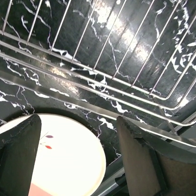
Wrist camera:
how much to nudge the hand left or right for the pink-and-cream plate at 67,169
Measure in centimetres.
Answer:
2.3 centimetres left or so.
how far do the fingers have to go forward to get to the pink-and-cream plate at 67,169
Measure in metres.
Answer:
Something like 0.029 metres.
